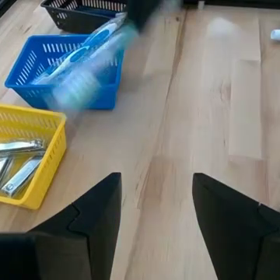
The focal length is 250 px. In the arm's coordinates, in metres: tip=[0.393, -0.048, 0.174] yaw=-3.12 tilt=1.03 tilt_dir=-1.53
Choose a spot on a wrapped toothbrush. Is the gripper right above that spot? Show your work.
Wrapped toothbrush: pixel (83, 58)
Where the gripper would land: (152, 274)
Gap right in the picture ≈ -0.088 m
Gap up in the picture ≈ 0.264 m
Picture right, in the arm's axes = (cos(yaw), sin(yaw)) = (cos(-3.12), sin(-3.12)) = (-1.000, -0.022)
Picture up, in the arm's axes = (-sin(yaw), cos(yaw)) = (0.022, -1.000)
Move = gap right * picture right + gap up * picture up = -0.088 * (-1.000, -0.022) + 0.264 * (0.022, -1.000) = (0.094, -0.262) m
Target = tip + move = (0.393, -0.048) + (0.094, -0.262) = (0.487, -0.310) m
Length of the move = sqrt(0.094^2 + (-0.262)^2) = 0.278 m
Lined up (within 0.02 m)? 0.278 >= 0.02, so no
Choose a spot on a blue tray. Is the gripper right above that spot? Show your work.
Blue tray: pixel (29, 74)
Where the gripper would land: (152, 274)
Gap right in the picture ≈ -0.176 m
Gap up in the picture ≈ 0.265 m
Picture right, in the arm's axes = (cos(yaw), sin(yaw)) = (cos(-3.12), sin(-3.12)) = (-1.000, -0.022)
Picture up, in the arm's axes = (-sin(yaw), cos(yaw)) = (0.022, -1.000)
Move = gap right * picture right + gap up * picture up = -0.176 * (-1.000, -0.022) + 0.265 * (0.022, -1.000) = (0.182, -0.261) m
Target = tip + move = (0.393, -0.048) + (0.182, -0.261) = (0.575, -0.309) m
Length of the move = sqrt(0.182^2 + (-0.261)^2) = 0.318 m
Lined up (within 0.02 m)? 0.318 >= 0.02, so no
